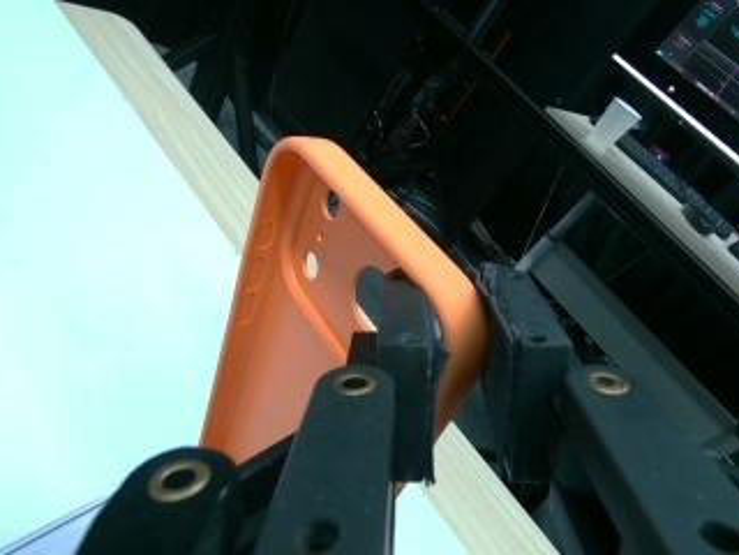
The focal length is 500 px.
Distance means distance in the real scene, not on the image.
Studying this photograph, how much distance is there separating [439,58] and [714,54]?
0.921 meters

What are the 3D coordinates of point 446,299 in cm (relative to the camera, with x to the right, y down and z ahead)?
(1.4, 0.4, 9.1)

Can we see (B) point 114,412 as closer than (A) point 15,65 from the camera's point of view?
Yes

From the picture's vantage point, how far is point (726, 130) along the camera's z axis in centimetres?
117.0

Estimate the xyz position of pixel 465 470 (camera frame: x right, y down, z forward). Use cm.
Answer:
(7.8, 15.5, 39.8)

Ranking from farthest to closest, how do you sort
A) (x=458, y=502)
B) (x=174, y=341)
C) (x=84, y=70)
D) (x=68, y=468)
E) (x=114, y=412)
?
(x=84, y=70) > (x=458, y=502) > (x=174, y=341) > (x=114, y=412) > (x=68, y=468)

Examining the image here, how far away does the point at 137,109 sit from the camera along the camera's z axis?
1.679 feet

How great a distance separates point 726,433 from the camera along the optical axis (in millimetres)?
1289

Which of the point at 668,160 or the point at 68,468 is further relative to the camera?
the point at 668,160

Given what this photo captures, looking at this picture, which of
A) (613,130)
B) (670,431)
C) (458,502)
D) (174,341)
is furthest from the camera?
(613,130)

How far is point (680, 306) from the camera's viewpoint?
4.853 ft

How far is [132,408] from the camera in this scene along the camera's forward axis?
29.4 centimetres

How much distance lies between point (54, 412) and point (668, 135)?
1.494 metres

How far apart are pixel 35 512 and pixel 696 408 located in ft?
5.085

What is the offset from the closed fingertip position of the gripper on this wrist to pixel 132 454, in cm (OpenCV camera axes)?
(-14.3, 8.8, 16.6)

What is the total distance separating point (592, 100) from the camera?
1.349 metres

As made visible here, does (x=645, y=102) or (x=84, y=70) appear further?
(x=645, y=102)

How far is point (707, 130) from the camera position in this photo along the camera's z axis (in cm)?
119.5

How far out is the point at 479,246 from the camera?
201.2 centimetres

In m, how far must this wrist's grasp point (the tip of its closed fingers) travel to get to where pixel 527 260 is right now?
1.514

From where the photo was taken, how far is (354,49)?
1.465 m

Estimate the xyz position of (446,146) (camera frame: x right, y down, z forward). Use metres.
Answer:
(0.313, -0.521, 1.986)

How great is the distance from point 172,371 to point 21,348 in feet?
0.253

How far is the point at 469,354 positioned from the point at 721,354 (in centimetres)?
171.9

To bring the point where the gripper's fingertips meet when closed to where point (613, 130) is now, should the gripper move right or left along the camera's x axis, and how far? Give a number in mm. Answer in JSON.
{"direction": "right", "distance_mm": 516}

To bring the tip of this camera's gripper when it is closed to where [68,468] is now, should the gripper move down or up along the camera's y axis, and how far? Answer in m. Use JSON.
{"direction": "down", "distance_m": 0.088}

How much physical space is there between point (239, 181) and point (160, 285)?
0.622 feet
